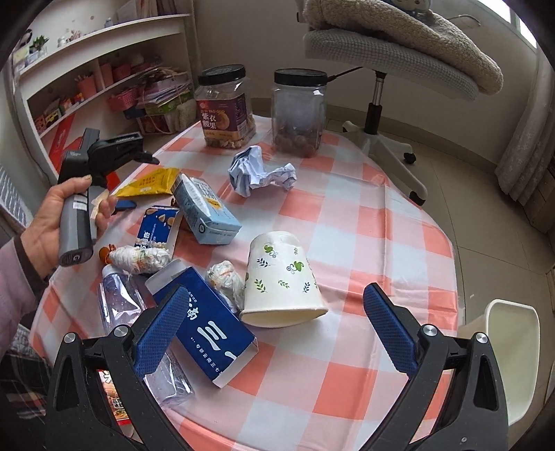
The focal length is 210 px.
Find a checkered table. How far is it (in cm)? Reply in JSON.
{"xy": [364, 222], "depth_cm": 28.8}
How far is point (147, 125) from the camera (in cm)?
111.4
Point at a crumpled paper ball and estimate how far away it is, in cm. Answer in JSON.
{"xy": [260, 170], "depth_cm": 30.3}
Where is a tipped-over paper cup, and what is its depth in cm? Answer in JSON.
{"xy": [283, 281], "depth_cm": 17.7}
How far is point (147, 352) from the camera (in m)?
0.062
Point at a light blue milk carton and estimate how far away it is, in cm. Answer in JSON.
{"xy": [205, 208], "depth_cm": 23.7}
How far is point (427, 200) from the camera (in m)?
0.697
